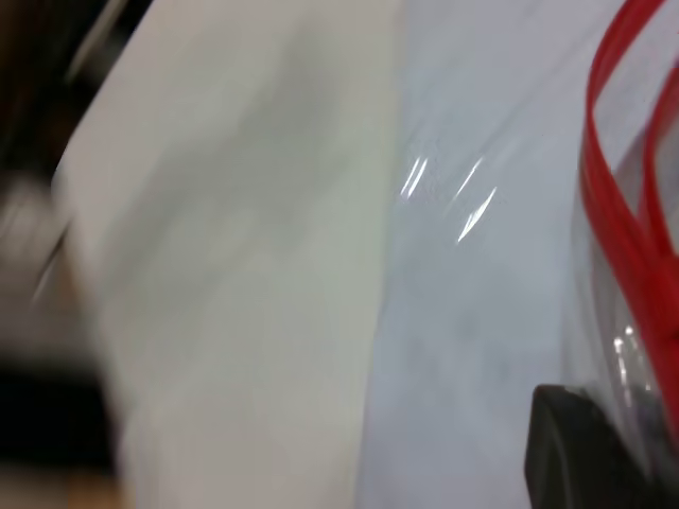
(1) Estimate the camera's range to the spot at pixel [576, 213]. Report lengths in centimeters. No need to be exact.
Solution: 24
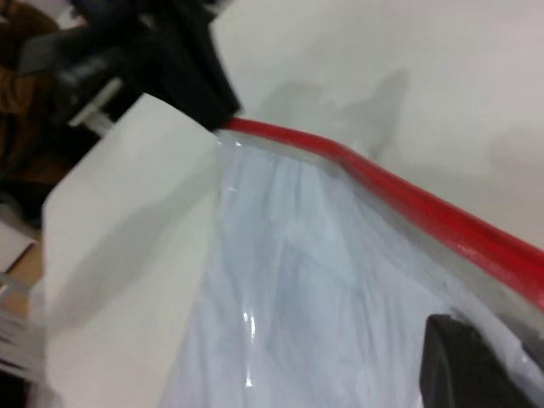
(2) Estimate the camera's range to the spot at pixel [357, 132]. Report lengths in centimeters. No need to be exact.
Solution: 41
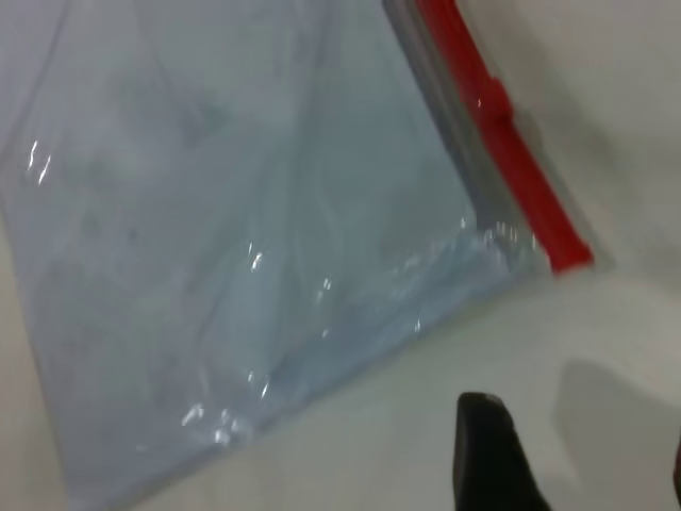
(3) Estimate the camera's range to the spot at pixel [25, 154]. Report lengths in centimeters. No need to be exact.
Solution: 32
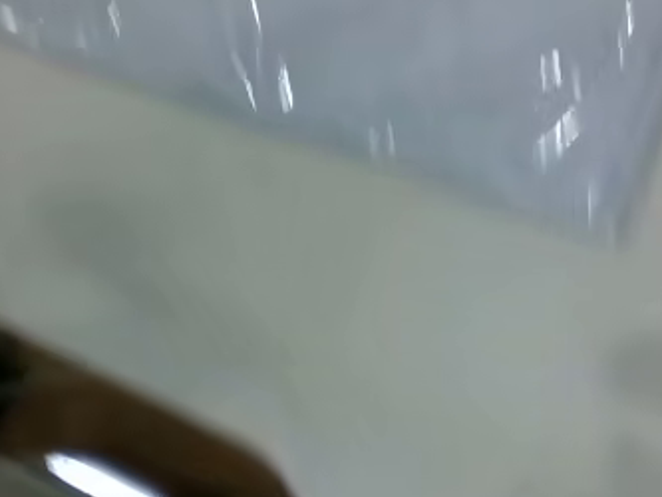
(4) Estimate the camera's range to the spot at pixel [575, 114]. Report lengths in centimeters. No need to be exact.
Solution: 50
